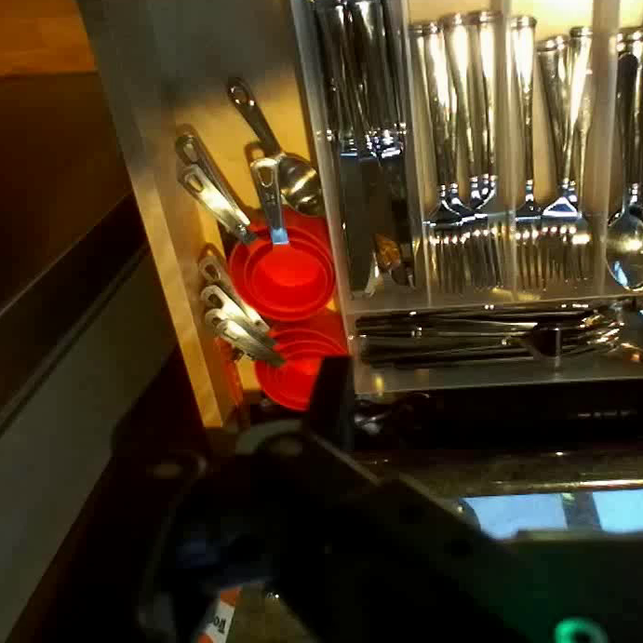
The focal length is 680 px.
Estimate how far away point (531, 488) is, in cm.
51.1
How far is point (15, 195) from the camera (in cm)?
66.4
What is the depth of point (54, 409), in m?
0.549
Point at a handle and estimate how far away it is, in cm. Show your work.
Location: (239, 92)
Edges: (230, 78), (276, 153)
Apparent span = √((276 − 230)² + (153 − 78)²) = 88 px
Physical span ≈ 6.4 cm
Depth = focal length × physical span ÷ apparent span = 680 × 6.4 ÷ 88 = 49.5 cm
